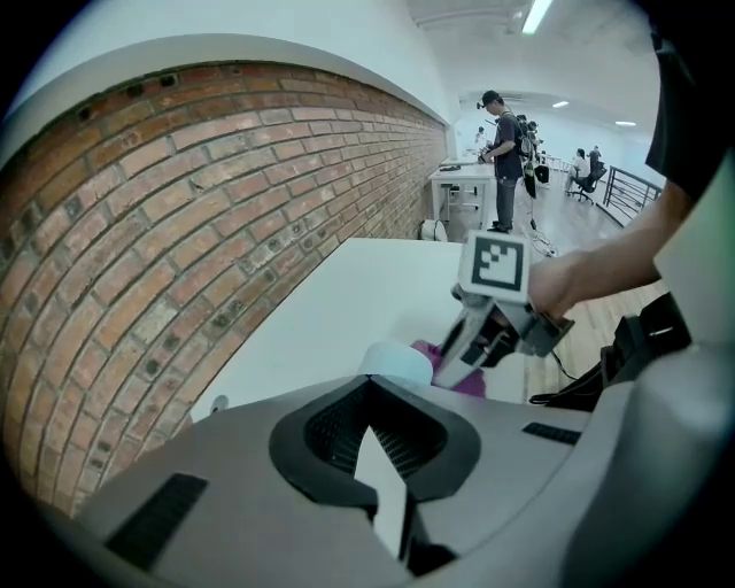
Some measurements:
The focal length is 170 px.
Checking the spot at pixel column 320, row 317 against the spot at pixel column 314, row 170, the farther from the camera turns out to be the spot at pixel column 314, row 170.
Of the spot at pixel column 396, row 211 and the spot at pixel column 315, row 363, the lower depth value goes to the spot at pixel column 315, row 363.
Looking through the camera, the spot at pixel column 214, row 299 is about 13.4 inches away.
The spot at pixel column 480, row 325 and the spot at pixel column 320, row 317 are 14.0 inches apart.
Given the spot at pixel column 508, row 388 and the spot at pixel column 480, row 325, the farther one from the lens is the spot at pixel column 508, row 388.
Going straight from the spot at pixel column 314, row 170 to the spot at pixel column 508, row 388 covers 30.3 inches.
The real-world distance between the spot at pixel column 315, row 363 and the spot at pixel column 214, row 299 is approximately 11.4 inches.
